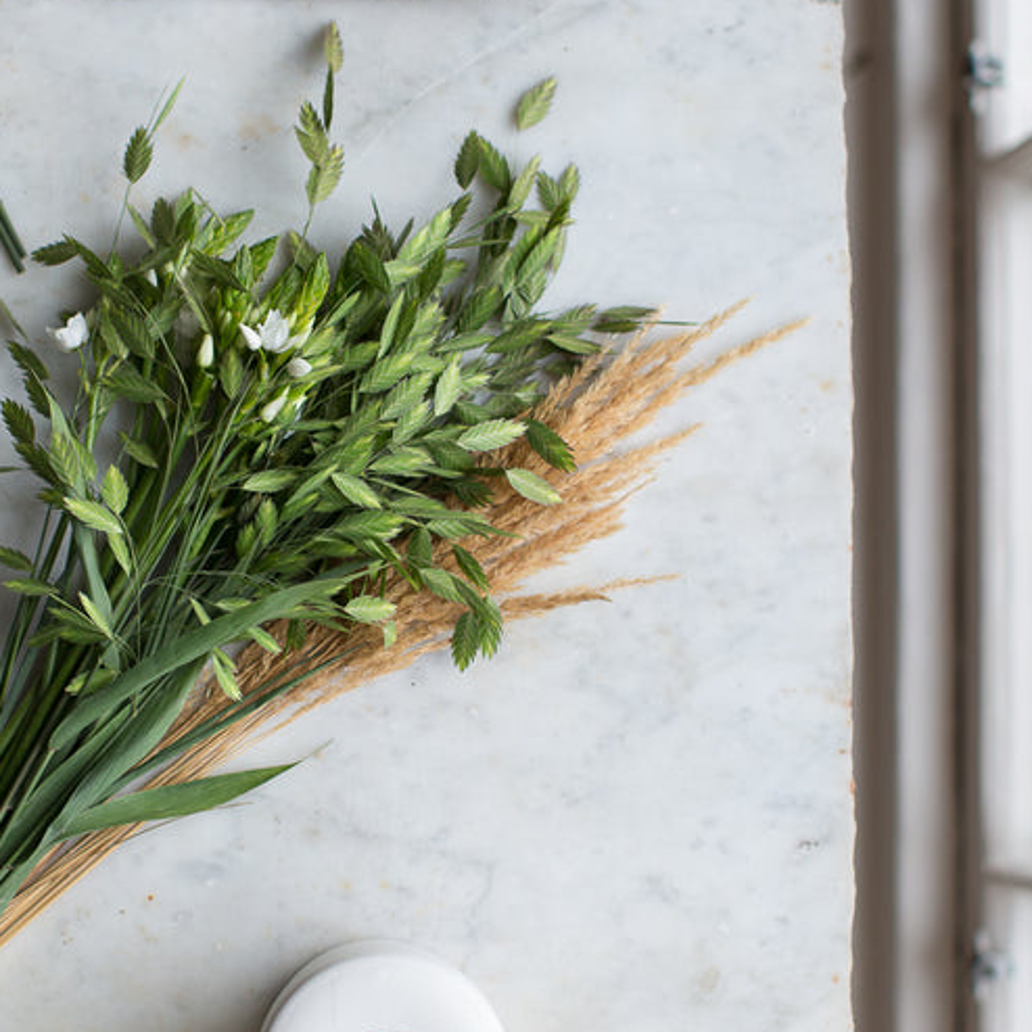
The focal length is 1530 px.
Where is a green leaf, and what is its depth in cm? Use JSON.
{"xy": [170, 801], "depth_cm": 57.8}
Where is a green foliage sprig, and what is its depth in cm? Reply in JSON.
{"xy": [224, 519], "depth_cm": 58.7}
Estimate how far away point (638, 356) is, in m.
0.615
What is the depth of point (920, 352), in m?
0.728
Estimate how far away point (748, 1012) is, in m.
0.626
